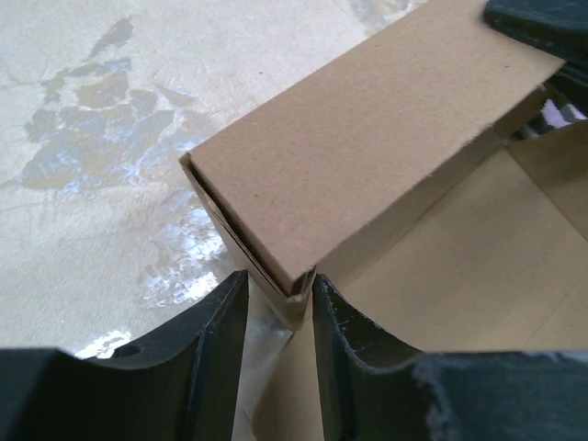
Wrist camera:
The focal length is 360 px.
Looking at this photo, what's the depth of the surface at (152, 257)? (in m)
approx. 0.175 m
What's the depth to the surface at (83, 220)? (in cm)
approx. 17.5 cm
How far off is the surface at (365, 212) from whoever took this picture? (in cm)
approx. 10.0 cm
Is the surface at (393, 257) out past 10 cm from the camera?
yes
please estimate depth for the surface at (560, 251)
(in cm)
approx. 21.7 cm
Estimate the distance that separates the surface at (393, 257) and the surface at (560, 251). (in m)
approx. 0.110 m
